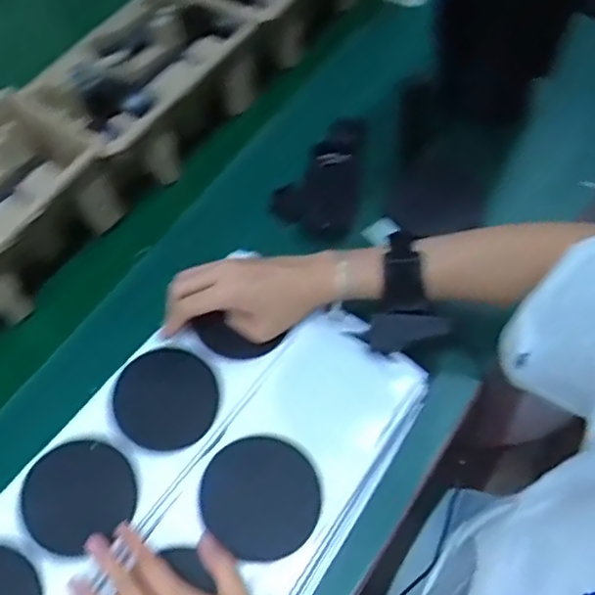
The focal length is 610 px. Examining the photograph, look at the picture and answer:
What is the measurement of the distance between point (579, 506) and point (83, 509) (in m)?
0.36

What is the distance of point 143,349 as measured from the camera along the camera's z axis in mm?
545

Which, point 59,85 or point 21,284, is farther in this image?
point 59,85

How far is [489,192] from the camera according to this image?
761 millimetres

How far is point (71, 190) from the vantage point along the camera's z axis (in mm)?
591

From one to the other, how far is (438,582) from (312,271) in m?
0.31

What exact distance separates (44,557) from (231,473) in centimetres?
15.3

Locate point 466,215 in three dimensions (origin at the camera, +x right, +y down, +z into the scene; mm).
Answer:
(230, -112, 838)

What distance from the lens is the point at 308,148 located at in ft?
2.16

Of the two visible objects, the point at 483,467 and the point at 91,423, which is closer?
the point at 91,423

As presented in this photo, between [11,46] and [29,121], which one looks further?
[11,46]

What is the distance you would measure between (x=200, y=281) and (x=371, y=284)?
0.14 meters

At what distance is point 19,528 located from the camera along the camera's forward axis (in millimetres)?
477

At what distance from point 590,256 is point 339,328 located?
210 mm

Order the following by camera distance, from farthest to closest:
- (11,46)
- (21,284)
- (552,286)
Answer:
(11,46), (21,284), (552,286)

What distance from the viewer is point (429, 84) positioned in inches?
26.12

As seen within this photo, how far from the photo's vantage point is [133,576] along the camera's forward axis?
17.49 inches

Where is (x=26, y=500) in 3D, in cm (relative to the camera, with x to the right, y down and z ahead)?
(-21.6, 16.2, 48.9)

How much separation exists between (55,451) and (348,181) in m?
0.40

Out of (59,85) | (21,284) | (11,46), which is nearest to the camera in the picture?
(21,284)

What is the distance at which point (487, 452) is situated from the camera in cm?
113.3

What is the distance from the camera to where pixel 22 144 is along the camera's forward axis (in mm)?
610

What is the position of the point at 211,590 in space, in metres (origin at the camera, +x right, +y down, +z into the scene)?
(-0.059, 0.203, 0.426)
